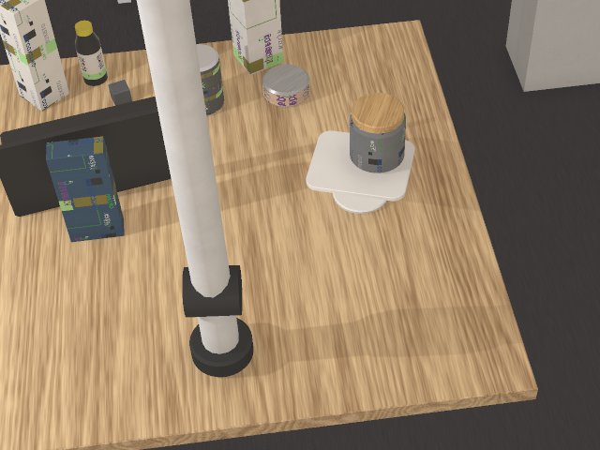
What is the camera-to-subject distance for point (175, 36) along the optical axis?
1086 mm

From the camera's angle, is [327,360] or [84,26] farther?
[84,26]

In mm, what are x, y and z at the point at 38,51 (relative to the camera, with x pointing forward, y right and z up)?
(1856, -454, 302)

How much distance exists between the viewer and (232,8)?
1.919m

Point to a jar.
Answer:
(377, 132)

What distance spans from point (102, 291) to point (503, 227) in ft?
4.352

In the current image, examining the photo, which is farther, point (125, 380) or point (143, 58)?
point (143, 58)

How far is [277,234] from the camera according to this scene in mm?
1717

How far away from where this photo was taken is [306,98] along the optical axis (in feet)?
6.312

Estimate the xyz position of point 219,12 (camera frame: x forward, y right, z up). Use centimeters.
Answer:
(332.6, -25.0, 66.1)

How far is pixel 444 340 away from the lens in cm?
156.7

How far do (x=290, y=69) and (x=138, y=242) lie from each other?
17.60 inches

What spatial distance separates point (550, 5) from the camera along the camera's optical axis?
2803mm

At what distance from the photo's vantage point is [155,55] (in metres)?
1.108

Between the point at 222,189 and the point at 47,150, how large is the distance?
1.045ft

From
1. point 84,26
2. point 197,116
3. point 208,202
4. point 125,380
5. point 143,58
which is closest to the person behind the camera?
point 197,116

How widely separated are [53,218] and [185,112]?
2.185 ft

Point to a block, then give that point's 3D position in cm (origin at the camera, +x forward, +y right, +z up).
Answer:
(120,93), at (191.8, -32.2, 23.6)

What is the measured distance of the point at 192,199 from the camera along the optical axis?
4.181ft
